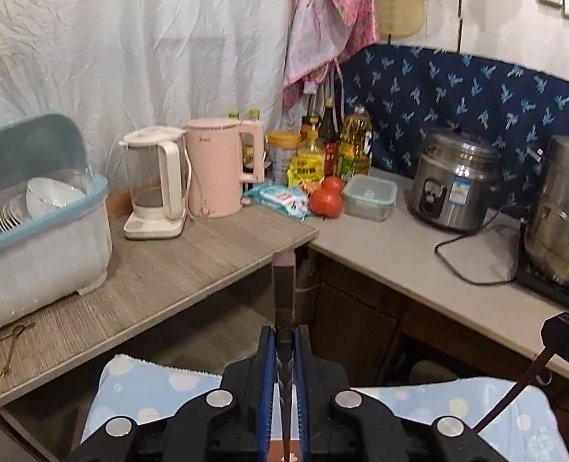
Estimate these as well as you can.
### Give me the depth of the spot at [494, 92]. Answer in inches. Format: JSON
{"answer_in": 33.0}

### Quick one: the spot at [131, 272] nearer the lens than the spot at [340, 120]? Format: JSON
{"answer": true}

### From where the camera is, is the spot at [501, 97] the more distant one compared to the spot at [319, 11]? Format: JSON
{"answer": false}

